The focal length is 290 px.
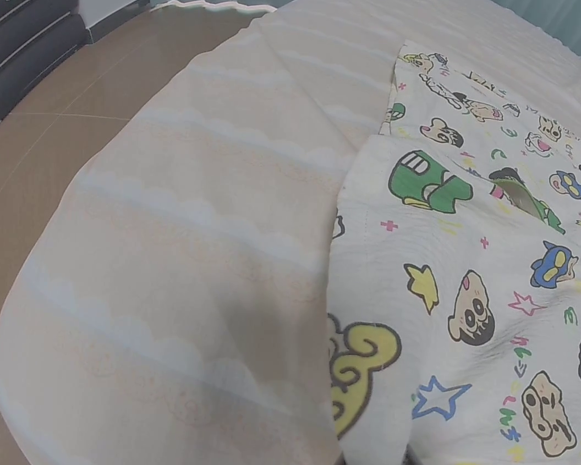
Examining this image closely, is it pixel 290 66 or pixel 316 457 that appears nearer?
pixel 316 457

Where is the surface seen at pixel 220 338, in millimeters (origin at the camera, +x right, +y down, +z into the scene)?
(-37, 51, 140)

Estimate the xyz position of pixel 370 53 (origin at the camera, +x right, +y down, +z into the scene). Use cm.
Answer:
(8.3, -22.2, 32.0)

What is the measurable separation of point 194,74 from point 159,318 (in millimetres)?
242

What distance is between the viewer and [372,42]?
0.342 m

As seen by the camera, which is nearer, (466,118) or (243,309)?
(243,309)

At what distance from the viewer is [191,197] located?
189 millimetres

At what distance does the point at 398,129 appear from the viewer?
0.229 m

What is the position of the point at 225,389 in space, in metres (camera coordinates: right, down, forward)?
(-0.035, 0.073, 0.127)

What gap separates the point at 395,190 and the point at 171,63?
1314mm

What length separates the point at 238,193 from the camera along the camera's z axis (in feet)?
0.626

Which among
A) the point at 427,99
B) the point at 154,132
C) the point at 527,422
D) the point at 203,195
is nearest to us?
the point at 527,422

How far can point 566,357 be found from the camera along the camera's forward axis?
0.351ft

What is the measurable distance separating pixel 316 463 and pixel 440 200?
0.494 feet

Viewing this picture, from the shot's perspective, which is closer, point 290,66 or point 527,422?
point 527,422

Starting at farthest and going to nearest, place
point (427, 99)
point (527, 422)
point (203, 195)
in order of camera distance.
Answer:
point (427, 99) → point (203, 195) → point (527, 422)

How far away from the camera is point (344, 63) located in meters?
0.299

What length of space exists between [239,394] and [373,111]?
0.244 meters

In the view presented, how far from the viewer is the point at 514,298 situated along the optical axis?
128 millimetres

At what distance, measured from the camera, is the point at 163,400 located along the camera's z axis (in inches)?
4.90

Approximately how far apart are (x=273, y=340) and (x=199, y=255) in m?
0.065

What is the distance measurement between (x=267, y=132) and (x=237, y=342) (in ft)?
0.511

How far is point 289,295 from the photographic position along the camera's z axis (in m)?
0.152
